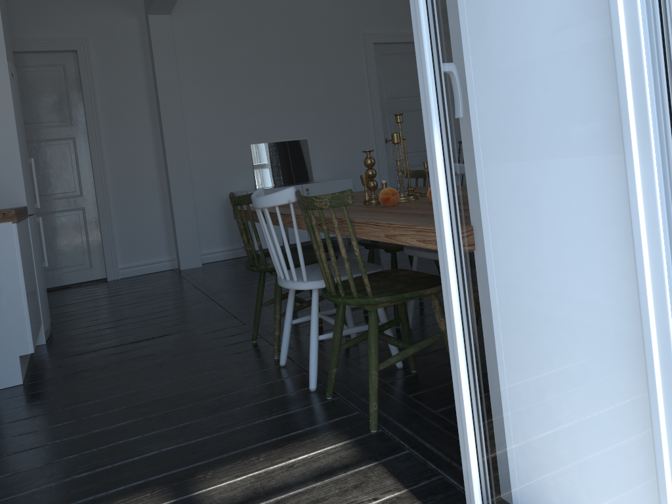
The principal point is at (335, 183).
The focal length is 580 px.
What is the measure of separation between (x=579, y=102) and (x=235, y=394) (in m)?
15.1

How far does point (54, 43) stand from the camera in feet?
18.7

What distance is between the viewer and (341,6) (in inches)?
278

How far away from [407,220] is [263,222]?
915 millimetres

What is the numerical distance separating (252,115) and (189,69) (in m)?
0.84

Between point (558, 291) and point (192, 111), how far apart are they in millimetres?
11908

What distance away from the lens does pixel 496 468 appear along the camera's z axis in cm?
1280

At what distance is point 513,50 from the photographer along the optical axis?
1540 cm

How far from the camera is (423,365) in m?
2.50

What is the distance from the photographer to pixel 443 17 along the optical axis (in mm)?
15909

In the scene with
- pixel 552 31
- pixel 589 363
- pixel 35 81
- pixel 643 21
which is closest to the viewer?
pixel 643 21

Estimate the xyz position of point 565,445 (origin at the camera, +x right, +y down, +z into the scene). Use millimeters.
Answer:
(5391, 6162, 13582)

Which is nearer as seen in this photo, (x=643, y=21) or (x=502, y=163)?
(x=643, y=21)

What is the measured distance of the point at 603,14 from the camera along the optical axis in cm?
1521

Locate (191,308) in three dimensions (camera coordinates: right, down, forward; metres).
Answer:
(-1.04, 0.90, 4.16)

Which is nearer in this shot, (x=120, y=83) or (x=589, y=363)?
(x=120, y=83)

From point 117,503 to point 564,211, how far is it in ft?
50.0

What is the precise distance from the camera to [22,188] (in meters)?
3.61

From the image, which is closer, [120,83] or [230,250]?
[120,83]

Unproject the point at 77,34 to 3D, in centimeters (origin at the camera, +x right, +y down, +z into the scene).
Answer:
(-260, -150, 583)

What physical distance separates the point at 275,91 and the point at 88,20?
2.07m

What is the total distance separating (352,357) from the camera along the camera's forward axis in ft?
8.92

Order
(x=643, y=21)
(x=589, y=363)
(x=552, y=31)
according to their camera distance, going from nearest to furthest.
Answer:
(x=643, y=21) → (x=589, y=363) → (x=552, y=31)
